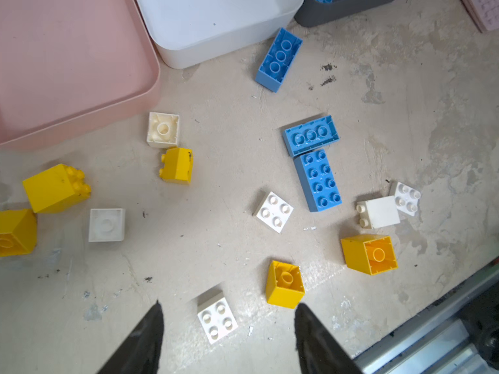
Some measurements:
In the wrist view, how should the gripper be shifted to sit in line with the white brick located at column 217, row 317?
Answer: 1.0cm to the left / 12.1cm down
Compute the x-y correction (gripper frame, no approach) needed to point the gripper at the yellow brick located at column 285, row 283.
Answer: 6.1cm to the right / 9.9cm down
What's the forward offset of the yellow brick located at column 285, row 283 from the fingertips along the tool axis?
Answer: approx. 10.0cm
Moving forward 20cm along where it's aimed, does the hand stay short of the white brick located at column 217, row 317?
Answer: no
